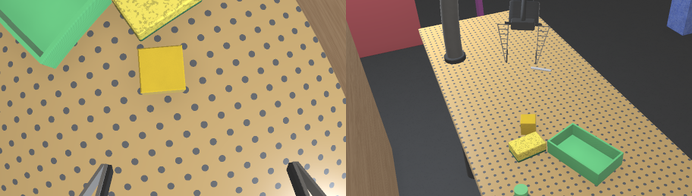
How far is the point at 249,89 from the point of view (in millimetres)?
334

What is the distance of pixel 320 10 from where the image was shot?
0.709 m

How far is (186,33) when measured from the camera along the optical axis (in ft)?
1.100

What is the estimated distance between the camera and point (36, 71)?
331mm
